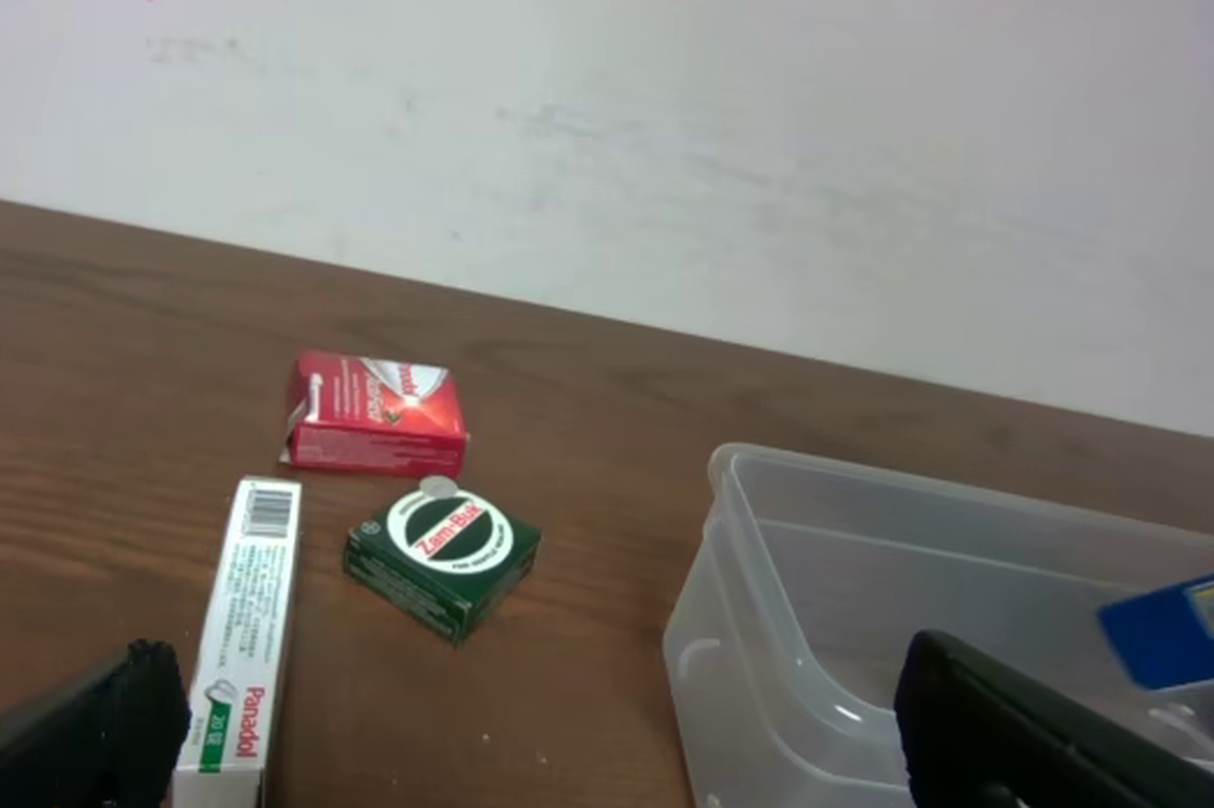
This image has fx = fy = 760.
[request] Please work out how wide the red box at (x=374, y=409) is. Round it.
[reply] 9 cm.
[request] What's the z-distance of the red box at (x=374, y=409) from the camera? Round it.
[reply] 39 cm.
